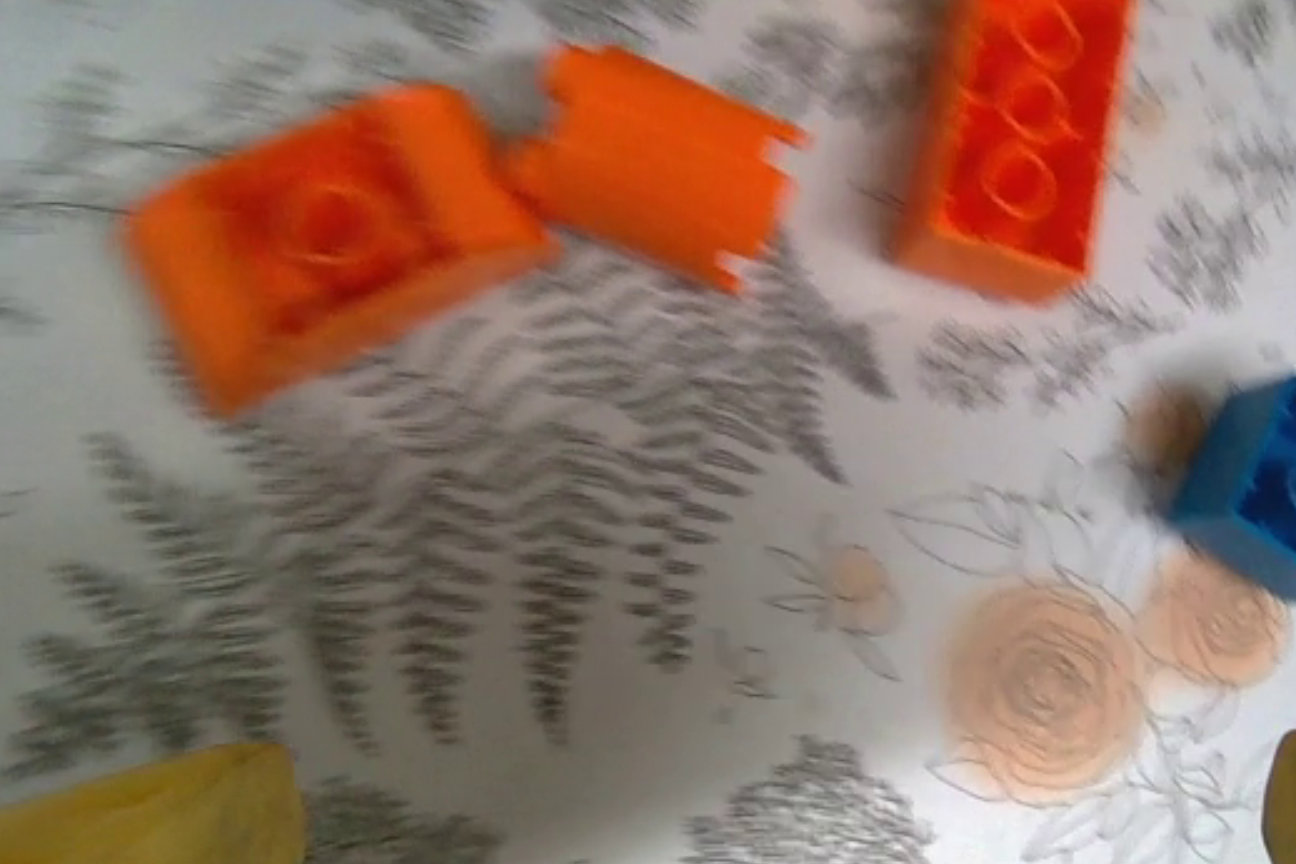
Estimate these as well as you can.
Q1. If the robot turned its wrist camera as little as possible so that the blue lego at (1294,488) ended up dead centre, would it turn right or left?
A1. right

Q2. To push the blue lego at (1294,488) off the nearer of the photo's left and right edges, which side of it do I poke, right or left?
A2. left

